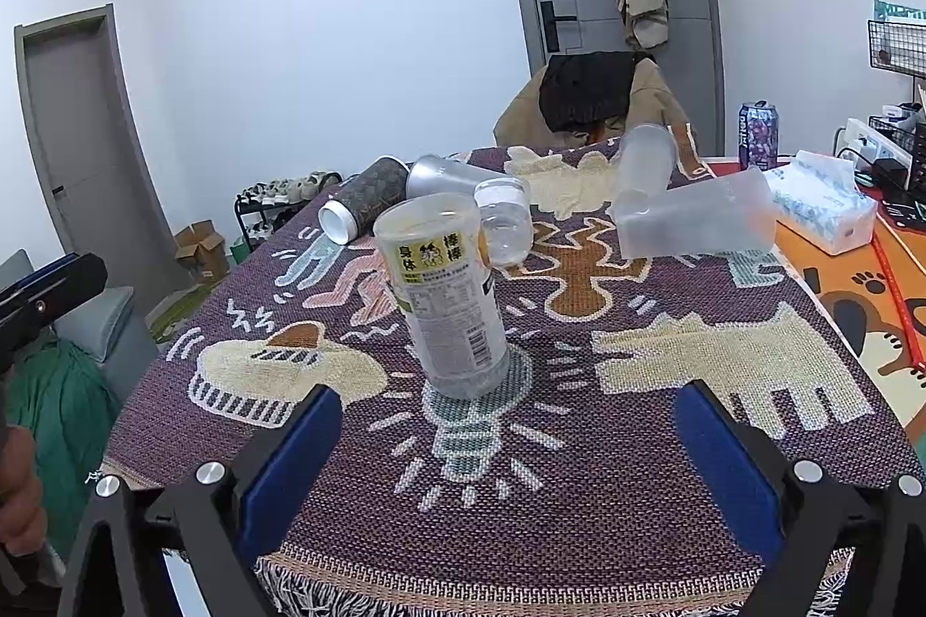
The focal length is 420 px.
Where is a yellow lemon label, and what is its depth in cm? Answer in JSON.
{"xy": [449, 298], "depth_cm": 23.6}
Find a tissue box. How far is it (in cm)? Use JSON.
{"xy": [824, 212], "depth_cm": 35.0}
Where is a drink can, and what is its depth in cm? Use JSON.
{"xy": [759, 136], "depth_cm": 52.6}
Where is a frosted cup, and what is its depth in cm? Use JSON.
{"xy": [439, 177], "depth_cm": 54.1}
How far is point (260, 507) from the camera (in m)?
0.061
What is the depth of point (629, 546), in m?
0.170
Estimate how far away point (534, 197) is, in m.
0.595
